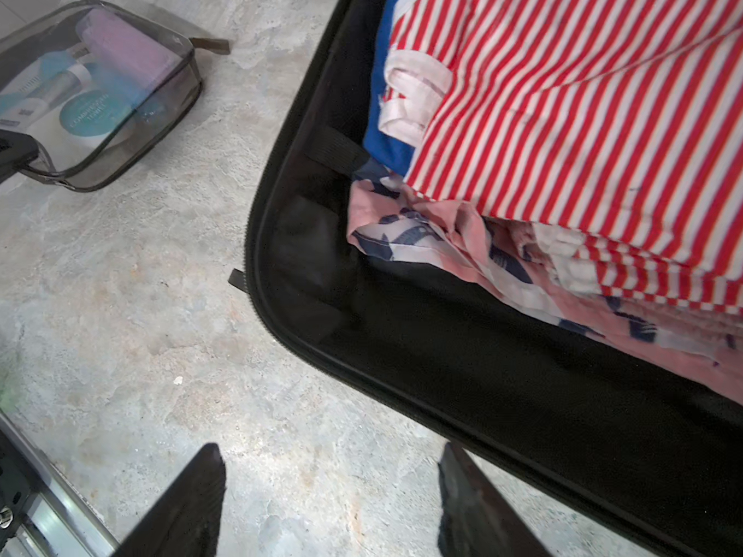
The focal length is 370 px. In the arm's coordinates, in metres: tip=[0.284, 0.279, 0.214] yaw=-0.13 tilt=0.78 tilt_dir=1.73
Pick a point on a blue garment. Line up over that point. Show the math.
Blue garment: at (387, 152)
Spot straight below the gripper: (391, 395)
Error right in the picture ≈ 0.012 m
Error up in the picture ≈ 0.155 m
Picture right, in the arm's axes = (cos(yaw), sin(yaw)) = (cos(-0.13), sin(-0.13)) = (0.992, -0.130)
Picture up, in the arm's axes = (-sin(yaw), cos(yaw)) = (0.130, 0.992)
Move = error right · picture right + error up · picture up = 0.012 · (0.992, -0.130) + 0.155 · (0.130, 0.992) = (0.032, 0.152) m
New position = tip + move = (0.284, 0.279) + (0.032, 0.152) = (0.316, 0.431) m
Length of the move = √(0.032² + 0.152²) = 0.155 m
Already lined up (within 0.02 m)? 0.155 ≥ 0.02, so no
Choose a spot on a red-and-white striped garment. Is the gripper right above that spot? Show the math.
Red-and-white striped garment: at (640, 100)
Spot straight below the gripper: (391, 395)
Error right in the picture ≈ 0.152 m
Error up in the picture ≈ 0.152 m
Picture right, in the arm's axes = (cos(yaw), sin(yaw)) = (cos(-0.13), sin(-0.13)) = (0.992, -0.130)
Picture up, in the arm's axes = (-sin(yaw), cos(yaw)) = (0.130, 0.992)
Move = error right · picture right + error up · picture up = 0.152 · (0.992, -0.130) + 0.152 · (0.130, 0.992) = (0.171, 0.131) m
New position = tip + move = (0.284, 0.279) + (0.171, 0.131) = (0.455, 0.410) m
Length of the move = √(0.171² + 0.131²) = 0.215 m
Lined up (within 0.02 m)? 0.215 ≥ 0.02, so no
